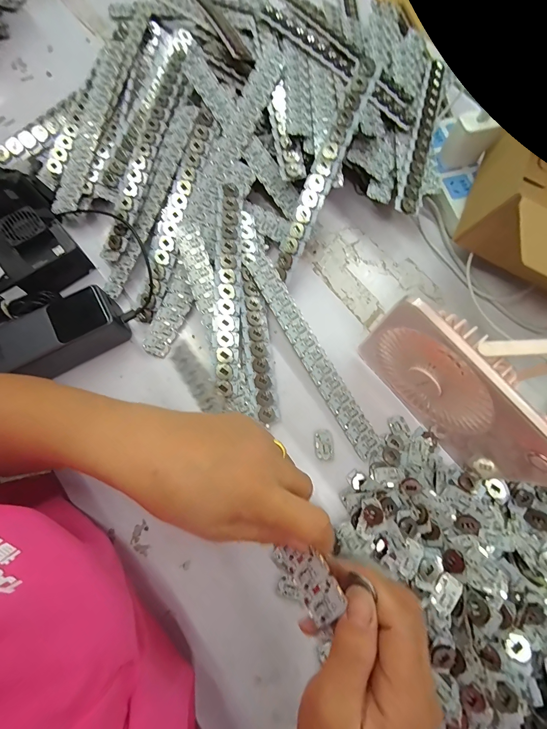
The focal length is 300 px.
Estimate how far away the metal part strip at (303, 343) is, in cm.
34.2
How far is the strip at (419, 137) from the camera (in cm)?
38.1
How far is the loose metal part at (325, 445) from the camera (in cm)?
32.4
